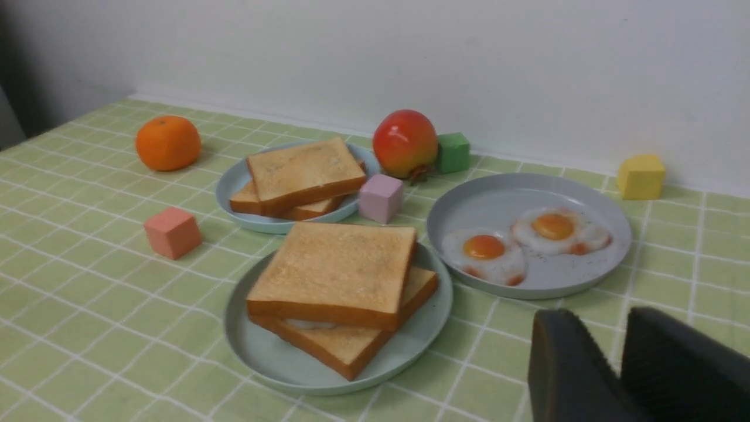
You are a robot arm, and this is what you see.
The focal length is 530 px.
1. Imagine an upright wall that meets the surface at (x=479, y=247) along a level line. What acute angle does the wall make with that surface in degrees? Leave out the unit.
87
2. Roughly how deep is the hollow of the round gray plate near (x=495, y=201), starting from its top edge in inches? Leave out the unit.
0.6
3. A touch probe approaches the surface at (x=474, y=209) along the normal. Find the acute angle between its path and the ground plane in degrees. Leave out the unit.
86
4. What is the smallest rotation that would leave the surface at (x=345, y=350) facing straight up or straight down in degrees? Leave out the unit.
2
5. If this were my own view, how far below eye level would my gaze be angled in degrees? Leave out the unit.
33
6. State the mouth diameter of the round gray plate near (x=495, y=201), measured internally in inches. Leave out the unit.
7.1
